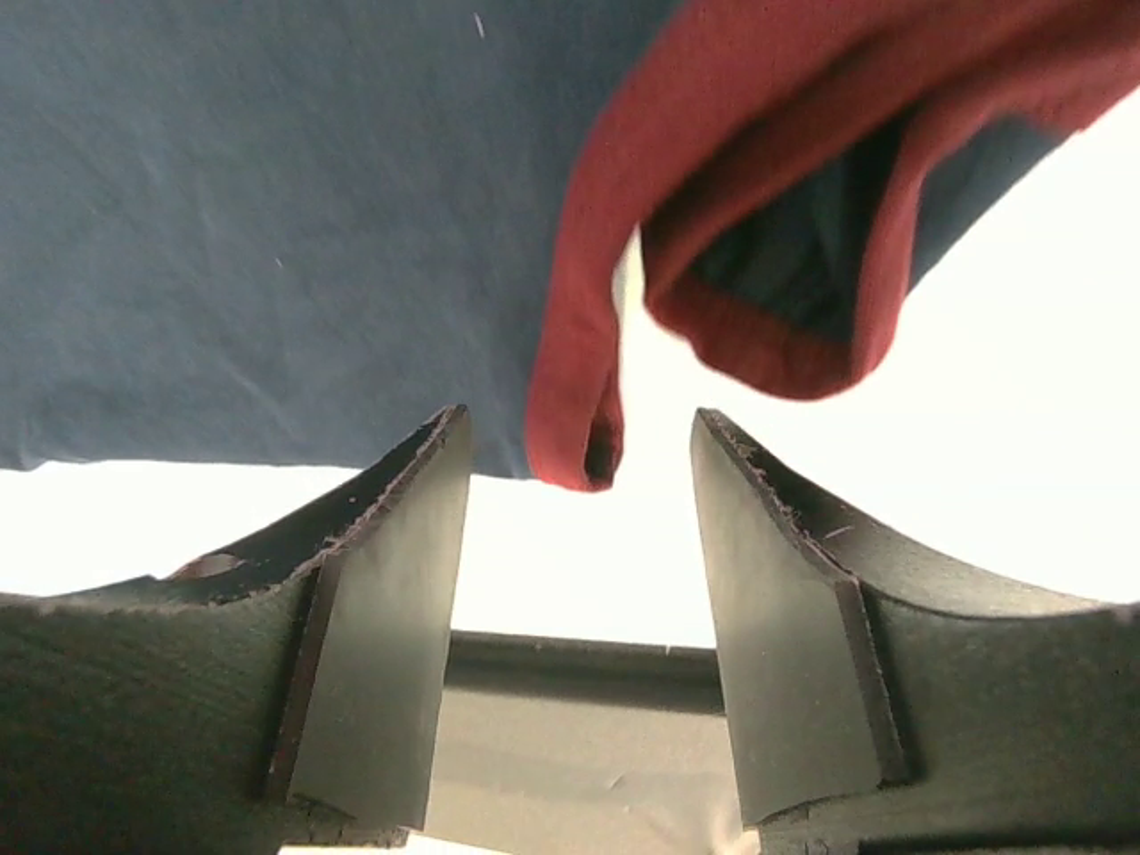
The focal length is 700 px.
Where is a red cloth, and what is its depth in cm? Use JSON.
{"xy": [750, 93], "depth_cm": 11.4}
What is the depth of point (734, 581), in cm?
10.7
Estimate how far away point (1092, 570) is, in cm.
15.0
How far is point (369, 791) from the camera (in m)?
0.091
